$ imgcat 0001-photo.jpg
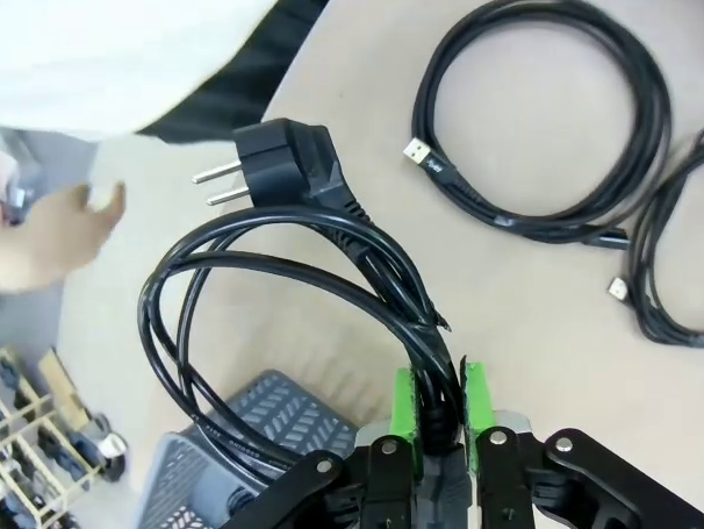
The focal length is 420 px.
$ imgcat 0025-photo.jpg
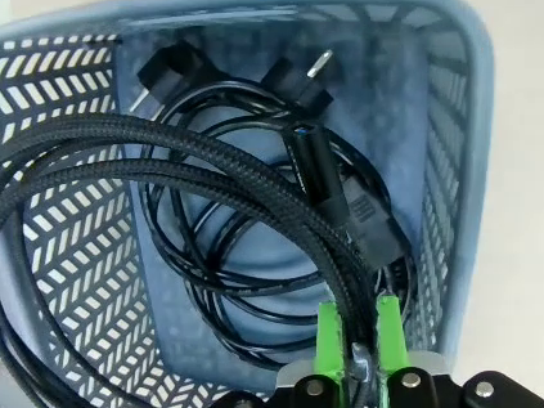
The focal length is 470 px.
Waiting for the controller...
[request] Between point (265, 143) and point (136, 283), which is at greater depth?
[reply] point (136, 283)
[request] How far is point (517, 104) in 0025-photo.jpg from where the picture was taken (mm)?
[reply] approximately 243 millimeters
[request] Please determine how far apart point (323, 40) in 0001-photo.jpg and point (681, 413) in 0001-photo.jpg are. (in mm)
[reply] approximately 405 millimeters
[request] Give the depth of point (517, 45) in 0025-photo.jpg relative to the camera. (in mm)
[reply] approximately 230 millimeters
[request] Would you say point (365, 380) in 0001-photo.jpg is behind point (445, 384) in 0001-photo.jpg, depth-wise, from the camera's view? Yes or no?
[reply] yes
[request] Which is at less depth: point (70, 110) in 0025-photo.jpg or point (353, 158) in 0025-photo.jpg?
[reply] point (353, 158) in 0025-photo.jpg
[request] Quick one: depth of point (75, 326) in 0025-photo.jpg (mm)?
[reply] approximately 275 millimeters
